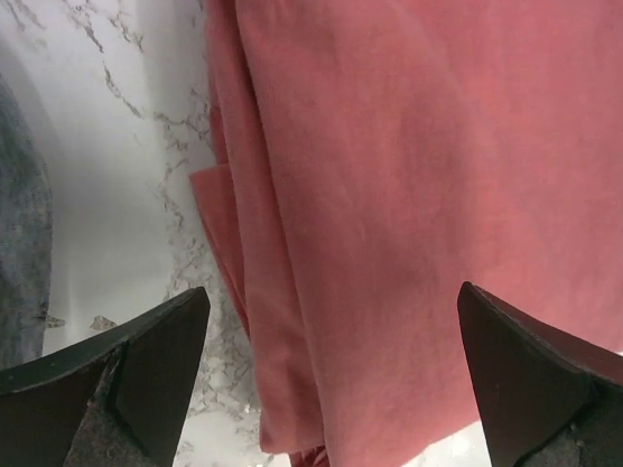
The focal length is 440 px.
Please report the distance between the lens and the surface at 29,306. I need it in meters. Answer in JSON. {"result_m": 0.132}
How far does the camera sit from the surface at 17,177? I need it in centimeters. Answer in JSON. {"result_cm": 12.7}
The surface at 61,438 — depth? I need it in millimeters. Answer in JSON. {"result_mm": 73}
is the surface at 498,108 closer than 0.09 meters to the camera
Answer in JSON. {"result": false}
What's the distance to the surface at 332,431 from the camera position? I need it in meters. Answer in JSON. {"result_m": 0.143}
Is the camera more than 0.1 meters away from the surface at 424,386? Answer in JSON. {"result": true}
